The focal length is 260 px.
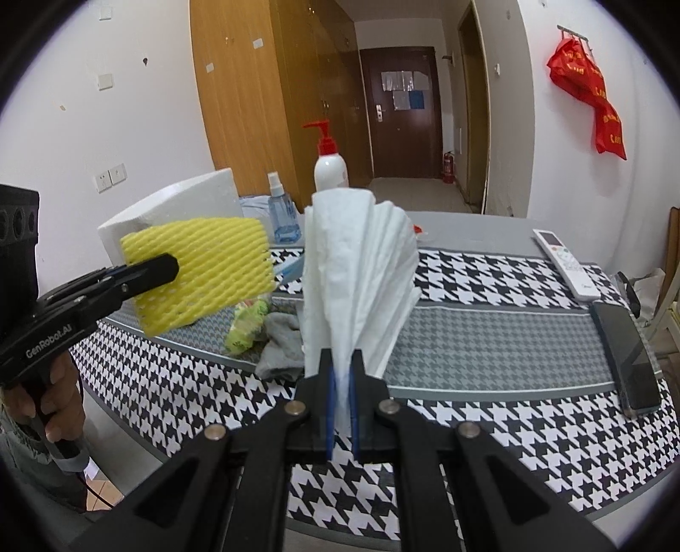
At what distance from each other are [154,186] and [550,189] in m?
2.032

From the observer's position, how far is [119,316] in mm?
346

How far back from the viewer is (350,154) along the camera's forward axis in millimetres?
2441

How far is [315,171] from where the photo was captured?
0.343 meters

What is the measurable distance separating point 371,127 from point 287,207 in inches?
139.05

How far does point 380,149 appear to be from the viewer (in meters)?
3.346

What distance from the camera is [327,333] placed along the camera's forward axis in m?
0.125

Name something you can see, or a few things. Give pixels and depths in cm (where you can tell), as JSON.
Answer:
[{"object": "green-patterned packet", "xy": [246, 322], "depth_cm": 25.1}, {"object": "grey cloth", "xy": [280, 344], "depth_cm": 23.2}, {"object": "remote", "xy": [565, 263]}, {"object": "phone", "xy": [629, 365]}, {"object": "houndstooth tablecloth", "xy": [488, 429]}, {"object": "blue spray bottle", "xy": [282, 212], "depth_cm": 42.5}]

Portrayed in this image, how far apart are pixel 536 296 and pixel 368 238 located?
0.903 feet

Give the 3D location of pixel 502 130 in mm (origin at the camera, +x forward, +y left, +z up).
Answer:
(1197, -1036, 1013)

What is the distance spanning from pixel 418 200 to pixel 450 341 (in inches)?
109.13

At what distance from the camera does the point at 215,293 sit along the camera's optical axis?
164mm

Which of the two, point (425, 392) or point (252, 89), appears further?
point (252, 89)

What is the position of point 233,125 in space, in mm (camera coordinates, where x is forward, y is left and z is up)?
(1248, 640, 986)

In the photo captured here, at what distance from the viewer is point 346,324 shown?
10.5 centimetres

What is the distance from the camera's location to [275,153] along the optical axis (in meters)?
1.321

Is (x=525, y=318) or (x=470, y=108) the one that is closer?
(x=525, y=318)

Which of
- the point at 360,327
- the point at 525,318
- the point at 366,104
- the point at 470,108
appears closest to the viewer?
the point at 360,327
